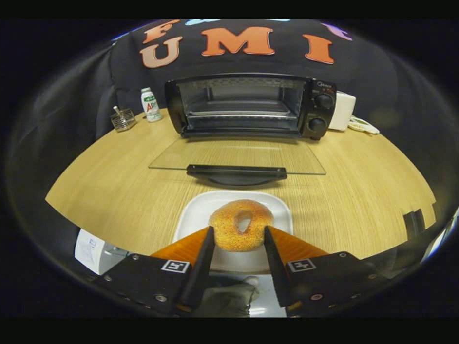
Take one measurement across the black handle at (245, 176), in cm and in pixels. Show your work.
True span ≈ 14.8 cm
Edges: (187, 174), (286, 178)
Span in the image = √((286 - 187)² + (178 - 174)²) = 99 px
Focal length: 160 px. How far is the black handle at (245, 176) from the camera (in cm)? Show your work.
Depth = focal length · true span / span in the image = 160 · 14.8 / 99 = 23.9 cm
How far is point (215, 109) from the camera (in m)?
0.361
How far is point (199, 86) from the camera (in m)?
0.299
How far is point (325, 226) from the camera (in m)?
0.177
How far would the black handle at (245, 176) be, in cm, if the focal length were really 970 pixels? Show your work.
Depth = focal length · true span / span in the image = 970 · 14.8 / 99 = 145.0 cm
